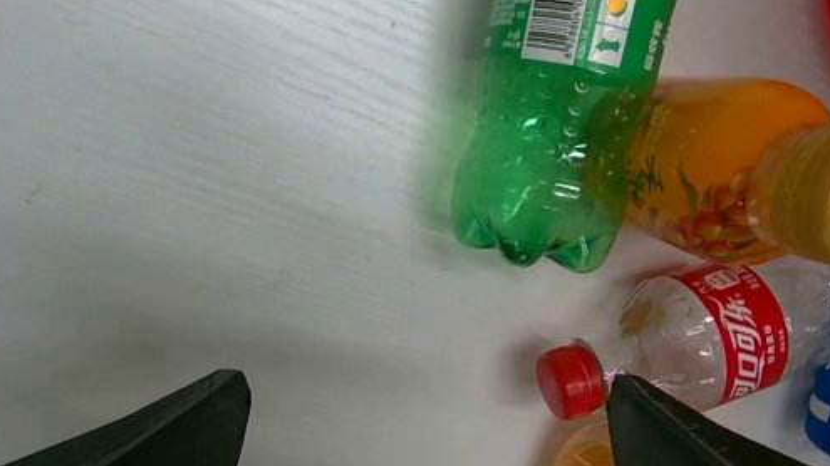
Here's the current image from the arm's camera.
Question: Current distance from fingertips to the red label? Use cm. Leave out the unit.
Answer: 16.7

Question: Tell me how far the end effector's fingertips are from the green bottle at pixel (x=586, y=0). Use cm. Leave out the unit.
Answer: 12.7

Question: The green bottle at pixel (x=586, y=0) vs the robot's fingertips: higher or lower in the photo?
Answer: higher

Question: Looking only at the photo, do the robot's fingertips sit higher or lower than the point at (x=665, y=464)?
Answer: higher

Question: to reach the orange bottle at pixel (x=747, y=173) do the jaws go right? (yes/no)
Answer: yes

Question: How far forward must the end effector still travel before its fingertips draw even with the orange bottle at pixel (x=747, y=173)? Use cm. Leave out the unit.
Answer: 7.8

